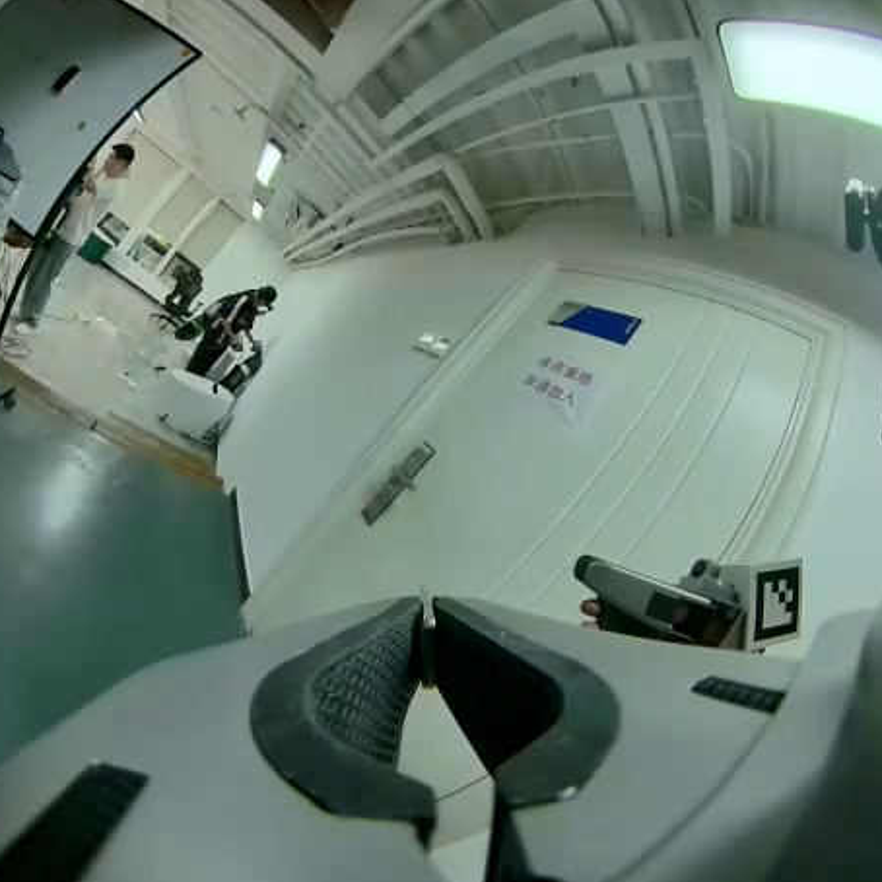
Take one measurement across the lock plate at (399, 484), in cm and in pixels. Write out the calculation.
True size ≈ 33.7 cm
Edge pixels: (369, 524), (426, 443)
Size in the image = √((426 − 369)² + (524 − 443)²) = 99 px
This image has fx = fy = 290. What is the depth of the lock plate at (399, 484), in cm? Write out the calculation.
Depth = focal length × true size / size in the image = 290 × 33.7 / 99 = 98.7 cm
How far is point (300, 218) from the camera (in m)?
3.178
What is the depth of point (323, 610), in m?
0.931
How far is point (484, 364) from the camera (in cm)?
100.1
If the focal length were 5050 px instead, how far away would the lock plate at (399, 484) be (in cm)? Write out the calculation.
Depth = focal length × true size / size in the image = 5050 × 33.7 / 99 = 1719.0 cm
